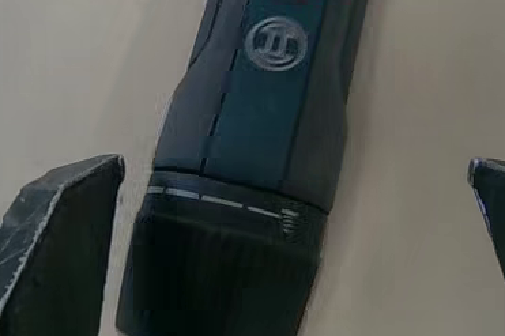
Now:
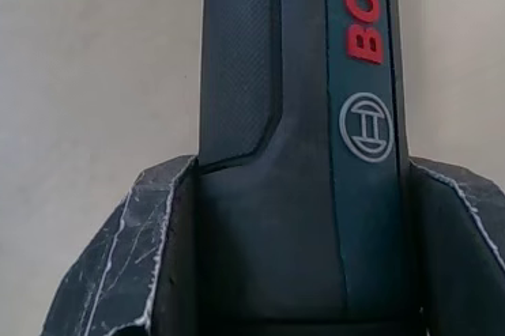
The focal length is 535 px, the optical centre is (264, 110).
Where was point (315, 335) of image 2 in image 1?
moved
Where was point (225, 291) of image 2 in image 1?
moved
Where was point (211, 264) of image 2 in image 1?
moved
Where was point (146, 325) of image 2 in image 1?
on the gripper
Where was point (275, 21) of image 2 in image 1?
moved
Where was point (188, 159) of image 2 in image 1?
on the gripper
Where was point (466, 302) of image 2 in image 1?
on the gripper
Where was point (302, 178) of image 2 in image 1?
moved
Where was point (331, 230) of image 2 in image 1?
moved
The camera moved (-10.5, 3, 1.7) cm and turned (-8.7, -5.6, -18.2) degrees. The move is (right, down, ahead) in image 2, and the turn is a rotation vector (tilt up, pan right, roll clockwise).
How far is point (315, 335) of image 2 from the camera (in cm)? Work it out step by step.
In image 1: it moved, so can't triangulate
Depth ≈ 7.5 cm
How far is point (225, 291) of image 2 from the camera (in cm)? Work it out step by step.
In image 1: it moved, so can't triangulate
Depth ≈ 8.1 cm
